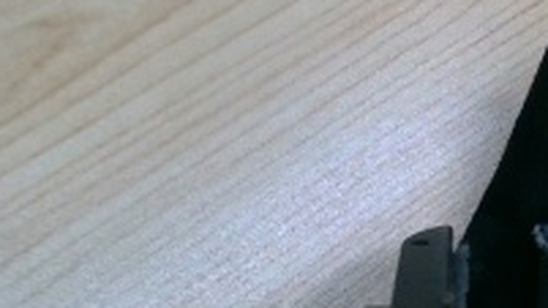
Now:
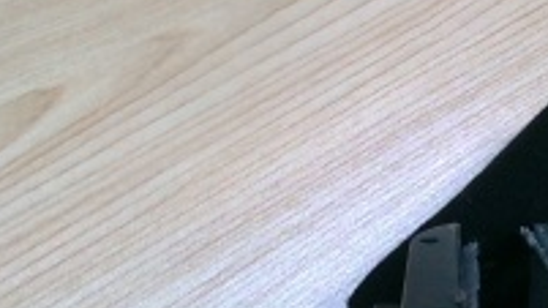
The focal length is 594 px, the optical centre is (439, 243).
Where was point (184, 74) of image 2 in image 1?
[79, 82]
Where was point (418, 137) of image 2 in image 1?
[403, 180]
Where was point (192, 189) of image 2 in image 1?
[95, 262]
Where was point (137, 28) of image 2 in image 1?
[8, 7]
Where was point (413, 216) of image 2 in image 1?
hidden
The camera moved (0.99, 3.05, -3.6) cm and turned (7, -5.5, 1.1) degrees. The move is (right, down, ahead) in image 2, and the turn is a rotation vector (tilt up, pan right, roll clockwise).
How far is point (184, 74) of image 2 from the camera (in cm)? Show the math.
In image 1: (79, 82)
Lens distortion: small
With the camera's turn undone = (79, 82) rotated by (-7, 5.5, -1.1) degrees = (158, 170)
Disparity in y = 170 − 74 = 96 px
Pixels from centre = 170 − 243 = -73 px
Depth = (focal length × move down − pixels from centre × move ahead) ÷ disparity = (594 × 3.05 − (-73) × (-3.6)) ÷ 96 = (1811.7 − 262.8) ÷ 96 = 1548.9 ÷ 96 = 16.1 cm
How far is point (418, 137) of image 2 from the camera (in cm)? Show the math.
In image 1: (403, 180)
Lens distortion: small
With the camera's turn undone = (403, 180) rotated by (-7, 5.5, -1.1) degrees = (460, 253)
Disparity in y = 253 − 137 = 116 px
Pixels from centre = 253 − 243 = 10 px
Depth = (focal length × move down − pixels from centre × move ahead) ÷ disparity = (594 × 3.05 − 10 × (-3.6)) ÷ 116 = (1811.7 − (-36)) ÷ 116 = 1847.7 ÷ 116 = 15.9 cm
